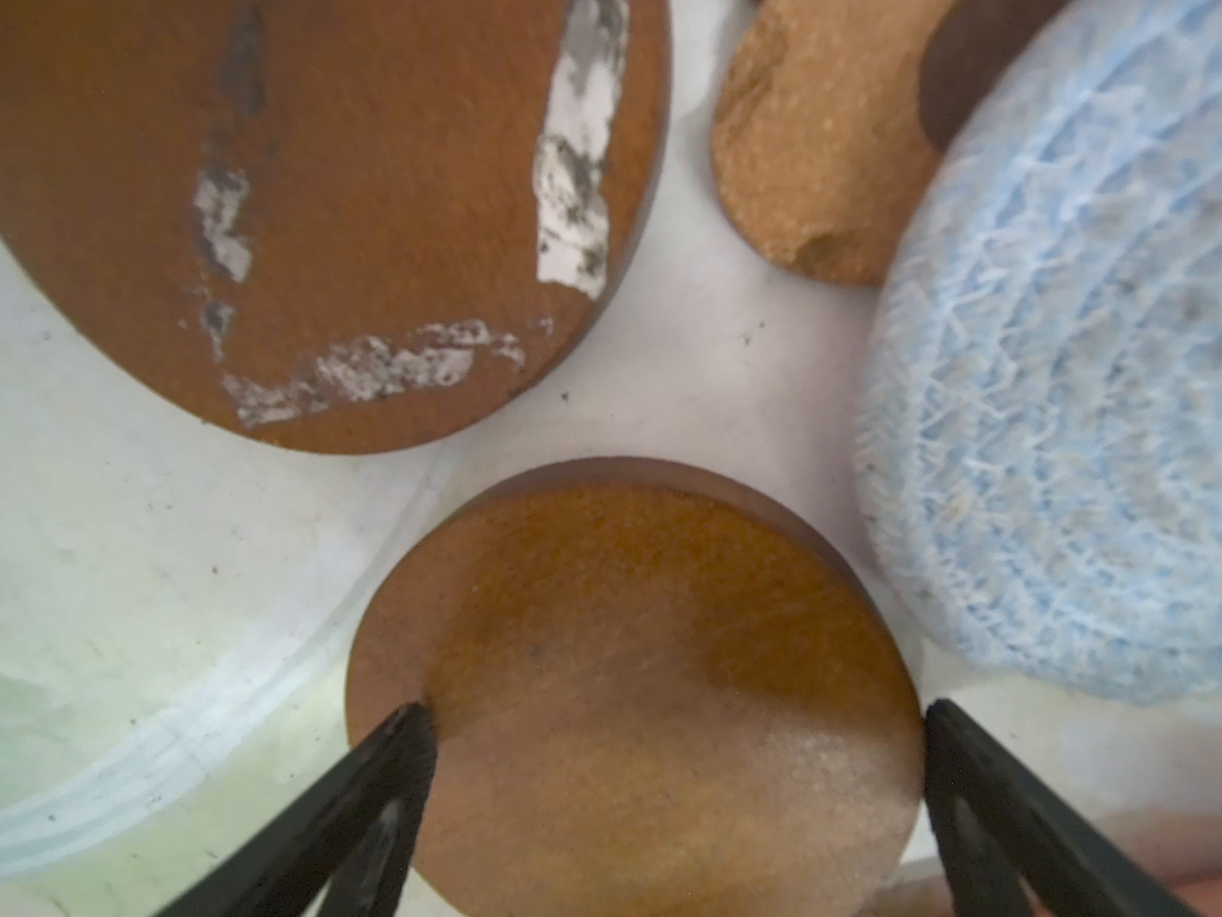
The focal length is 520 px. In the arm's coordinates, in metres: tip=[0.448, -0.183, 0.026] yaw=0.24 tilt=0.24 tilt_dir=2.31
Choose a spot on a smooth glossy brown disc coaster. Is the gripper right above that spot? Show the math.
Smooth glossy brown disc coaster: at (638, 699)
Spot straight below the gripper: (673, 740)
Error right in the picture ≈ -0.006 m
Error up in the picture ≈ 0.009 m
Picture right, in the arm's axes = (cos(yaw), sin(yaw)) = (cos(0.24), sin(0.24)) = (0.971, 0.238)
Picture up, in the arm's axes = (-sin(yaw), cos(yaw)) = (-0.238, 0.971)
Move = error right * picture right + error up * picture up = -0.006 * (0.971, 0.238) + 0.009 * (-0.238, 0.971) = (-0.008, 0.007) m
Target = tip + move = (0.448, -0.183) + (-0.008, 0.007) = (0.440, -0.176) m
Length of the move = sqrt((-0.008)^2 + 0.007^2) = 0.011 m
Lined up (within 0.02 m)? 0.011 < 0.02, so yes
